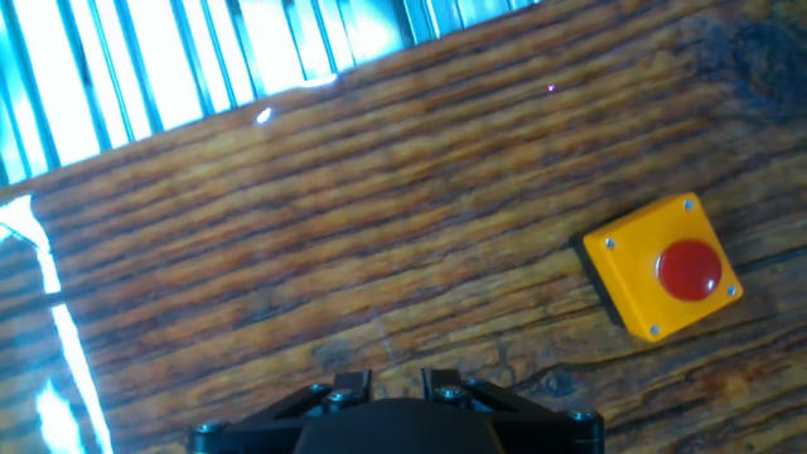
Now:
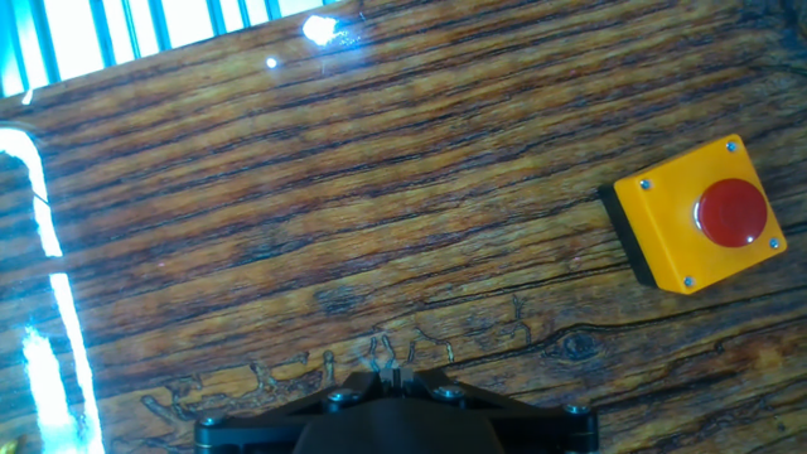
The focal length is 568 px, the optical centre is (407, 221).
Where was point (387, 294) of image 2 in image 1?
[380, 346]
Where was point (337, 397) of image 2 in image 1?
on the gripper
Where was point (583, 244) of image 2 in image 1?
[558, 289]
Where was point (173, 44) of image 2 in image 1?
[165, 127]
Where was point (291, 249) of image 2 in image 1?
[288, 309]
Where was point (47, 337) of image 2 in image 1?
[66, 403]
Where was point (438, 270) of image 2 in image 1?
[425, 321]
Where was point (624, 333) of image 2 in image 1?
[601, 370]
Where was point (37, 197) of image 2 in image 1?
[46, 276]
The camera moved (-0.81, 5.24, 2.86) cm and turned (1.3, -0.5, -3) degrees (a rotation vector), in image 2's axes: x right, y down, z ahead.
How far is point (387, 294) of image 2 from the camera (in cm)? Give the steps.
Same point in image 1: (380, 346)
Lens distortion: small
Without the rotation = (380, 346) rotated by (-1.3, 0.5, 3) degrees = (378, 358)
Disparity in y = 358 - 294 = 64 px
Pixels from centre = 358 - 221 = 137 px
Depth = (focal length * move down - pixels from centre * move ahead) / disparity = (568 * 5.24 - 137 * 2.86) / 64 = (2976.32 - 391.82) / 64 = 2584.5 / 64 = 40.4 cm
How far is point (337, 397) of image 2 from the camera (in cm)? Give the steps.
Same point in image 1: it moves with the camera, so can't triangulate
Depth by eye: about 12.7 cm
